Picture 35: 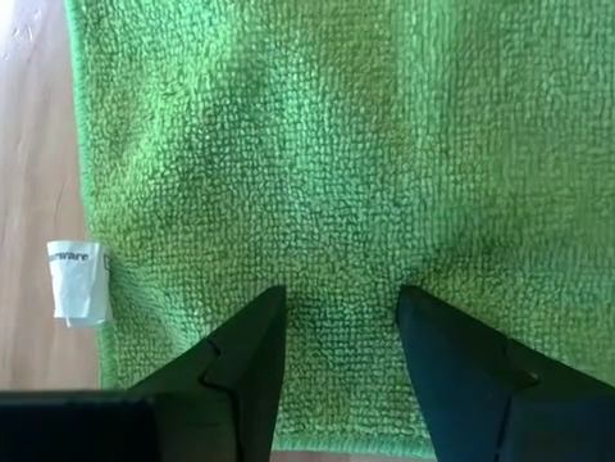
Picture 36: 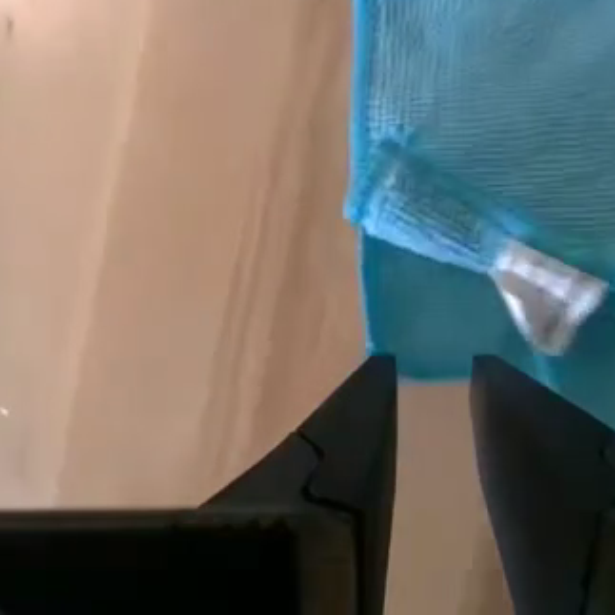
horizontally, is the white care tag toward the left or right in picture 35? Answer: Left
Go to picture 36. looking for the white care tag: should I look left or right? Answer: Right
